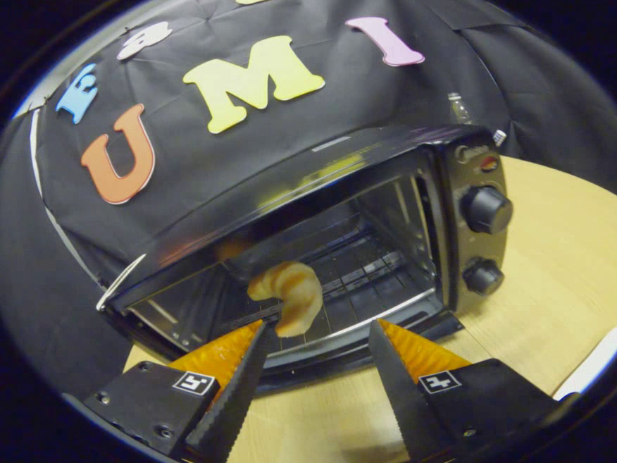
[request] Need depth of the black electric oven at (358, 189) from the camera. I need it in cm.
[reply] 11.4 cm.
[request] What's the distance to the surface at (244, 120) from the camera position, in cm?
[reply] 52.4 cm.
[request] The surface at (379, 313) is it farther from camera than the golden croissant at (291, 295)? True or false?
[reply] False.
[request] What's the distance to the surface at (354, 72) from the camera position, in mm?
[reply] 494 mm.
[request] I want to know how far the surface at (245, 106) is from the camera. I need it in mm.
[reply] 511 mm.
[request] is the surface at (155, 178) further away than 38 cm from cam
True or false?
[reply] True.
